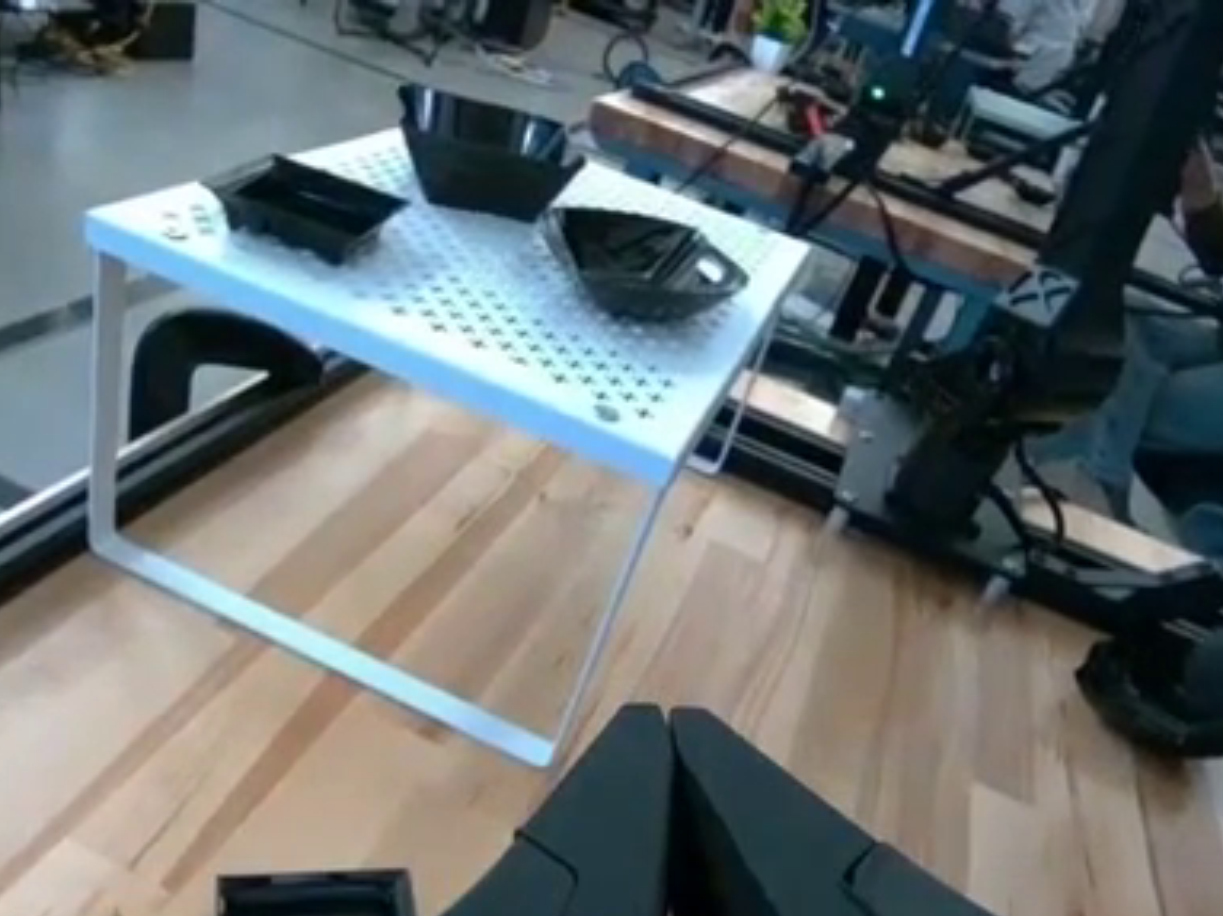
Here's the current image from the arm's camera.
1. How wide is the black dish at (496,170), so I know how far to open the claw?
74mm
